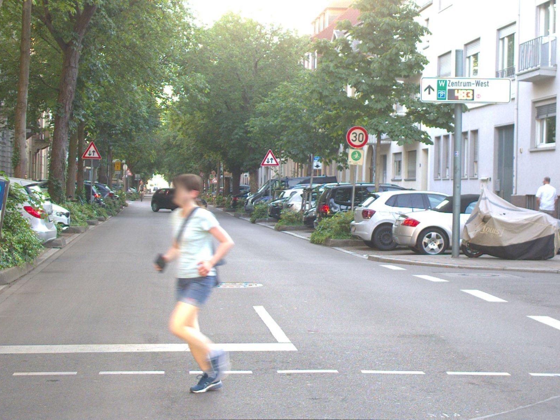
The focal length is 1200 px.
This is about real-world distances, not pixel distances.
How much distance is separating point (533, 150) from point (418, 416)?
29.8m

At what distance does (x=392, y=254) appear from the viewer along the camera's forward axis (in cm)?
2484

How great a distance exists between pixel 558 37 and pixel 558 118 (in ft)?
7.78

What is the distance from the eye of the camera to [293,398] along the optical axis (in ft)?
27.6

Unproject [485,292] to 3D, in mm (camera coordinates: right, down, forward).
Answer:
(2773, 1104, 16126)

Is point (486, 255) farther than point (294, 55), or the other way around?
point (294, 55)

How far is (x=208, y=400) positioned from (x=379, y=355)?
2.58m

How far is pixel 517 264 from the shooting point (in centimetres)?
2243

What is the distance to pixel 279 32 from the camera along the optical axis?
64211 mm

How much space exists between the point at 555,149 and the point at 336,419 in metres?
28.2

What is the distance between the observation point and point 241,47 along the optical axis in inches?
2497

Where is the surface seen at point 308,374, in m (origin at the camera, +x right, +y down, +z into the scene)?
(0.22, 1.28, 9.43)

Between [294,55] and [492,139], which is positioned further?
[294,55]

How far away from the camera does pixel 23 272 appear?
17.7 metres

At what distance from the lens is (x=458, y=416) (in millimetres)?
7879

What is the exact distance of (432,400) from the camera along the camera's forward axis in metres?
8.39

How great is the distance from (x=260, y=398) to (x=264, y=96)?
57621 millimetres

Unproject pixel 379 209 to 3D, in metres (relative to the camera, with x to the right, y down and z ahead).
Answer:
(2.37, -0.02, 28.39)

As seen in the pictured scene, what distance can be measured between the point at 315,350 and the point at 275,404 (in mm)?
2444

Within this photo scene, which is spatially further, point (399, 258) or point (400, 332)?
point (399, 258)

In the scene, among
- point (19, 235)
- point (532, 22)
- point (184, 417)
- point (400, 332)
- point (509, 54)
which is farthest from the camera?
point (509, 54)

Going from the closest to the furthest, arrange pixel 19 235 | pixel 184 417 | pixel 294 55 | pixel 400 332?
pixel 184 417, pixel 400 332, pixel 19 235, pixel 294 55

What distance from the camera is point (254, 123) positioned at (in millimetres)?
64893
